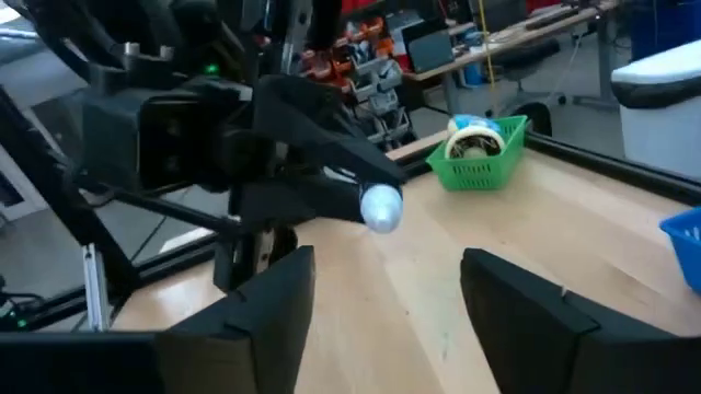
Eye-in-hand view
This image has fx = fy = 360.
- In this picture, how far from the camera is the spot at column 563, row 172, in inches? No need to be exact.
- About 19 inches
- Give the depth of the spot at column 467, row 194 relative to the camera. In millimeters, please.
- About 518 millimeters
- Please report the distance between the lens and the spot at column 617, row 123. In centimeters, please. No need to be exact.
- About 228 centimeters
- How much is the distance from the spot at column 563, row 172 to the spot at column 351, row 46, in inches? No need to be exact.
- About 69 inches
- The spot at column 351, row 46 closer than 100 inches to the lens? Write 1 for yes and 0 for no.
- 1
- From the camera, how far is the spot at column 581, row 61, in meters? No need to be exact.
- About 3.09 meters
